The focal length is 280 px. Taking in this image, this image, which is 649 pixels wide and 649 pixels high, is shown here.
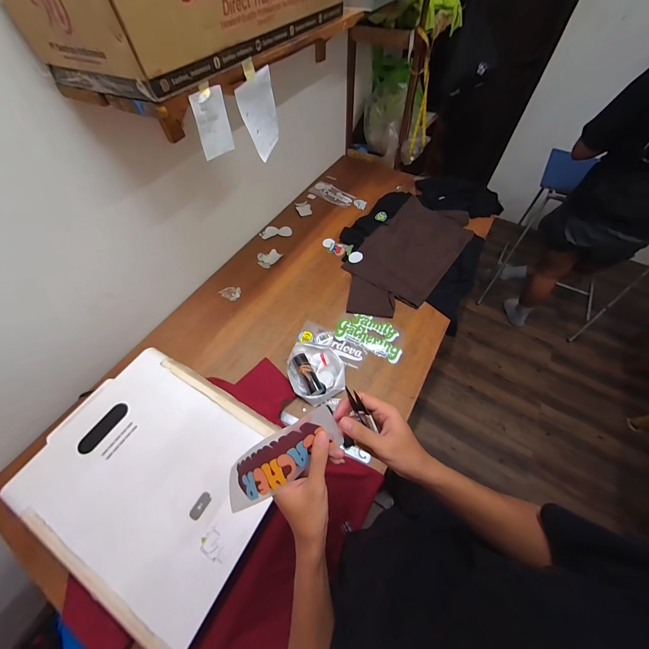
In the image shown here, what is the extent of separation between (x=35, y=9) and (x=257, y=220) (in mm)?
810

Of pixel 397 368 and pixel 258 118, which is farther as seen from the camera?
pixel 397 368

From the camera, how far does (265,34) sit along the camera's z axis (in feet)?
1.817

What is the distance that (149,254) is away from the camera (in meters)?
0.930

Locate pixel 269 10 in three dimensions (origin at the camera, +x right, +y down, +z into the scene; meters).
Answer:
(-0.108, -0.612, 0.537)

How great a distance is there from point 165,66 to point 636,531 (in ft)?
7.513

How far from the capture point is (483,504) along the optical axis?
365 millimetres

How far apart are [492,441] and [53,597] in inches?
71.89

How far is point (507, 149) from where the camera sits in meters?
2.159

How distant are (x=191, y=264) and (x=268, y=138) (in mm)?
583

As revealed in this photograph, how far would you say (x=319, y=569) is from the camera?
0.327 meters

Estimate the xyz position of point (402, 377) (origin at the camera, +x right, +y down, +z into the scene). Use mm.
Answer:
(249, 171, 883)

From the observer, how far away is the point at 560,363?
1.868 metres

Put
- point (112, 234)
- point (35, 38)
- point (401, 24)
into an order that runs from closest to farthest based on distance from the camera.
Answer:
point (35, 38), point (112, 234), point (401, 24)

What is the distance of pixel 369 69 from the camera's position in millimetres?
1521

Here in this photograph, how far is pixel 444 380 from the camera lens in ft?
5.656

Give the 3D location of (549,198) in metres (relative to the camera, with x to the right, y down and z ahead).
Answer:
(1.158, -0.649, 1.422)

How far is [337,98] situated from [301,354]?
1330mm

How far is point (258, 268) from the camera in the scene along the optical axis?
1.147 m

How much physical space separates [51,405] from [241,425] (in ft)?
2.254

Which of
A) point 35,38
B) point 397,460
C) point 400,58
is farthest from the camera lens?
point 400,58

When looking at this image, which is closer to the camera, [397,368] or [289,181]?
[397,368]

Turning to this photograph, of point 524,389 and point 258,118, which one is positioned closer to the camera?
point 258,118
